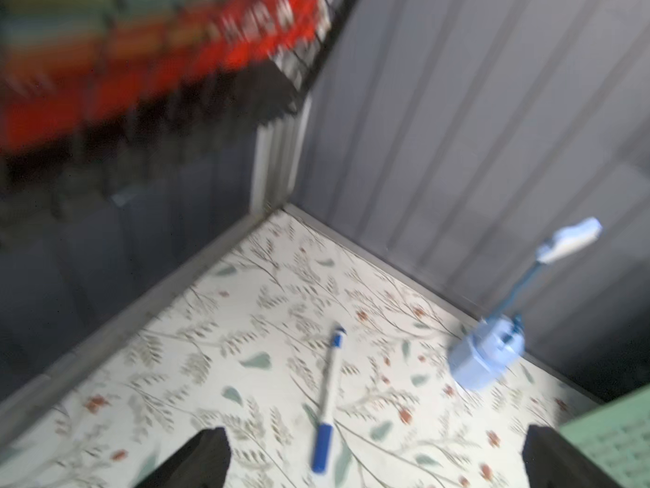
> Sideways adjustment for the blue-capped pen seen at column 329, row 397 in cm?
4.3 centimetres left
